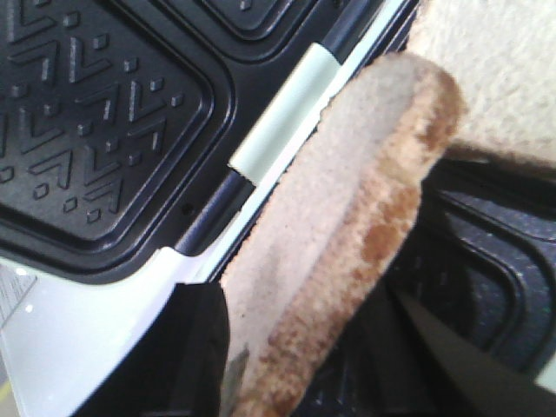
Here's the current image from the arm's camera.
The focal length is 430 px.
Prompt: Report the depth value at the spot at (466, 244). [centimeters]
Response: 16 centimeters

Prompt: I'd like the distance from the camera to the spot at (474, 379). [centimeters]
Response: 7 centimeters

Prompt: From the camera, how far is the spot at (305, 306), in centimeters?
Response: 10 centimeters

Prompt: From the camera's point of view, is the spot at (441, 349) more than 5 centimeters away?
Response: yes

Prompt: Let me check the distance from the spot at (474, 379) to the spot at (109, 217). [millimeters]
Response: 174 millimeters

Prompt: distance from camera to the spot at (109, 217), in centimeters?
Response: 20 centimeters

